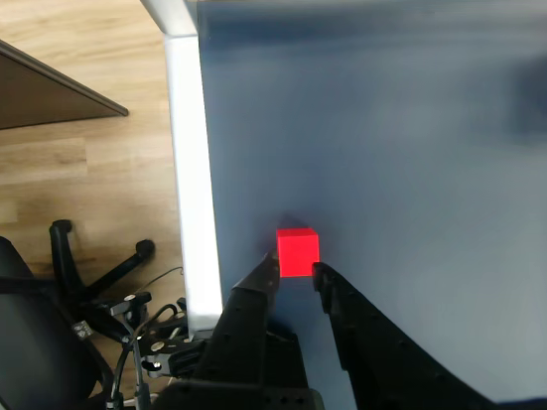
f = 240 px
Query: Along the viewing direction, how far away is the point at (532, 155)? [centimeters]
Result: roughly 20.5 centimeters
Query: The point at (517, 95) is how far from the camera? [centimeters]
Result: roughly 20.2 centimeters
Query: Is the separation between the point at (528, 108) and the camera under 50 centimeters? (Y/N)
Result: Y
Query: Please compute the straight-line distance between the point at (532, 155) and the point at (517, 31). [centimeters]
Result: roughly 10.7 centimeters
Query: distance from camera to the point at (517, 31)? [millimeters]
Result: roughly 199 millimeters
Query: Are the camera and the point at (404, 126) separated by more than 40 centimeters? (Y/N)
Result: N
